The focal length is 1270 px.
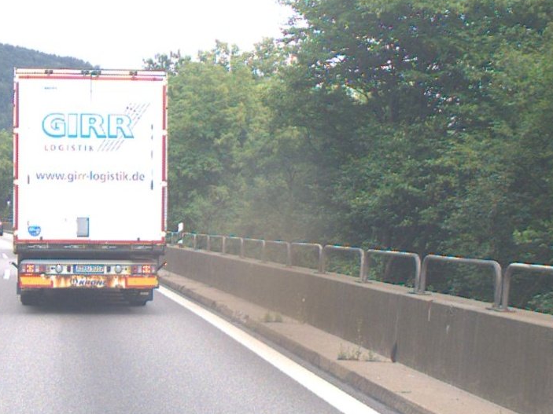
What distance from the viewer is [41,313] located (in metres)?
21.6

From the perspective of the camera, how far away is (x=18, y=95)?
20010 mm

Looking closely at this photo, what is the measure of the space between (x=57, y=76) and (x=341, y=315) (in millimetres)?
6510

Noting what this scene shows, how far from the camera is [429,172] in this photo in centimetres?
3134

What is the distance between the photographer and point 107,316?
2097cm

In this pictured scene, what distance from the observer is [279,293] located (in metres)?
21.0

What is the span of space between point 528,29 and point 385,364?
2064cm

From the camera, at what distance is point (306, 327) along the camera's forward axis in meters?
17.8

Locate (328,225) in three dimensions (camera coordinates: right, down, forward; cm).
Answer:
(154, 56, 3871)

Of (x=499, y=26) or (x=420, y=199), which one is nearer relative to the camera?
(x=499, y=26)

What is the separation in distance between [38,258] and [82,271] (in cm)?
93

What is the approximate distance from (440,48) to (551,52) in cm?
452

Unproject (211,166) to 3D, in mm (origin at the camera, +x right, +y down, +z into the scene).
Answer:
(-3418, -2020, 66694)

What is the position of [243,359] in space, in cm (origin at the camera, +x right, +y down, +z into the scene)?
(-39, 169, 1486)

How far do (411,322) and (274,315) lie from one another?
5.28m

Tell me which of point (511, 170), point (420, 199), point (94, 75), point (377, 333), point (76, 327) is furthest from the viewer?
point (420, 199)

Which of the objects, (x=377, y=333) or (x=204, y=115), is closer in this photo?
(x=377, y=333)

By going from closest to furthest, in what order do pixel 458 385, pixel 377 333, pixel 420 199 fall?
pixel 458 385 < pixel 377 333 < pixel 420 199

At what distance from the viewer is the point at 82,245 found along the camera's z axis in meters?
20.2

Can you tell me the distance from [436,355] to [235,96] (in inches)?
2180

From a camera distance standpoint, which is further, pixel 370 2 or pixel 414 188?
pixel 370 2

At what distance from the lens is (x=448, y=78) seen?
30.5m

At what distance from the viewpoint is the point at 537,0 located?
96.5 ft
